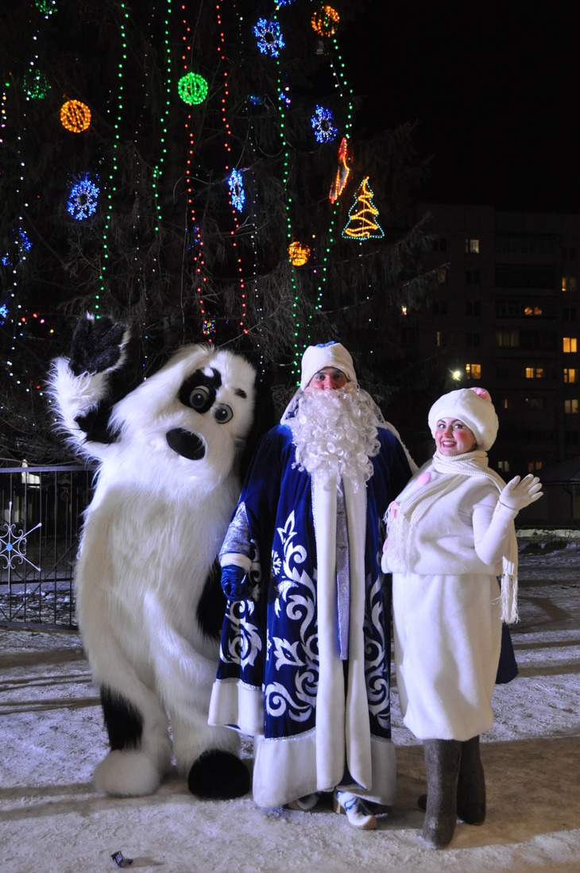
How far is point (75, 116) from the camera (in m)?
7.082
